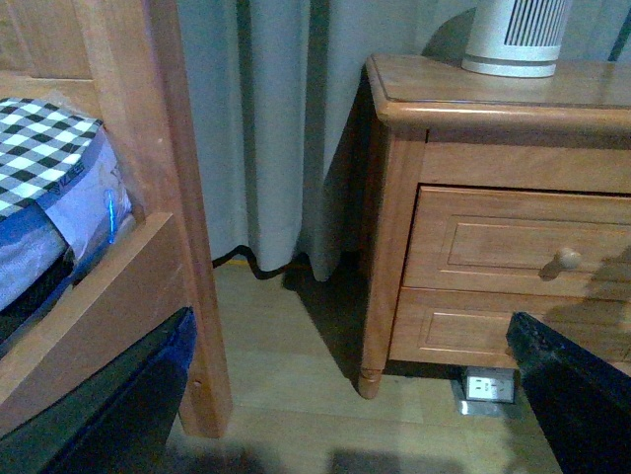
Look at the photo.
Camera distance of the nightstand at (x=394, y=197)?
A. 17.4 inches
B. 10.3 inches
A. 17.4 inches
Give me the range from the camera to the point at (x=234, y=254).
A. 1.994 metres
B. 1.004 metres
B. 1.004 metres
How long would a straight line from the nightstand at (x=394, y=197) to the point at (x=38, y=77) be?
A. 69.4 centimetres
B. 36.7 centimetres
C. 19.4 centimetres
B. 36.7 centimetres
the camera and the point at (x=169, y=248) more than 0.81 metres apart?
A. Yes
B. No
B. No
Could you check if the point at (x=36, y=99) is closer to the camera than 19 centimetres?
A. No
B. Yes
A. No
